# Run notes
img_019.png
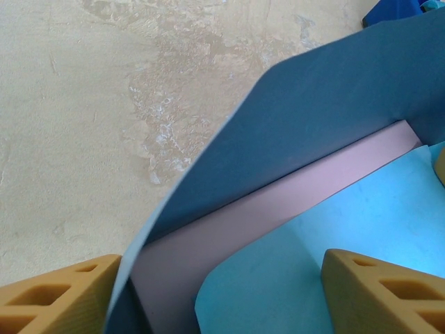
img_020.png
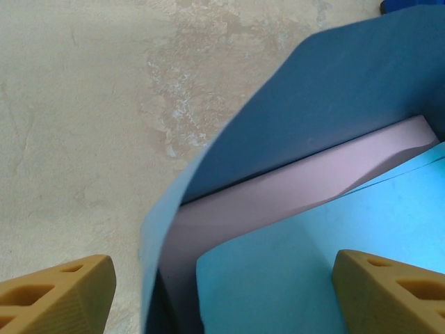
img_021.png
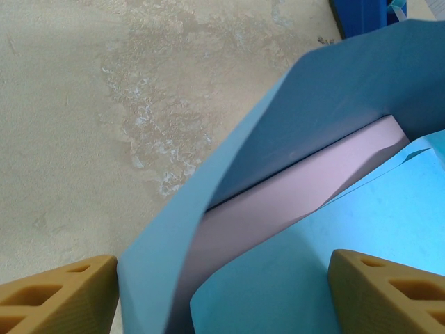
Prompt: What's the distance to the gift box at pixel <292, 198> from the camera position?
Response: Roughly 106 mm

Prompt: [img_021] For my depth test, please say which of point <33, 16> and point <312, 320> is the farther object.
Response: Point <33, 16>

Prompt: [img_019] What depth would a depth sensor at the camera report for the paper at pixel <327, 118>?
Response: Roughly 88 mm

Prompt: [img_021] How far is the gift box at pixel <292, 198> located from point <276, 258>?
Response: Roughly 25 mm

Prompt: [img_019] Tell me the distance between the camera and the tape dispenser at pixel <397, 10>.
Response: Roughly 344 mm

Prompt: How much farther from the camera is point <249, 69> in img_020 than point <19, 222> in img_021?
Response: 108 mm

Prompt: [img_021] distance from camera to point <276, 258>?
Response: Roughly 94 mm

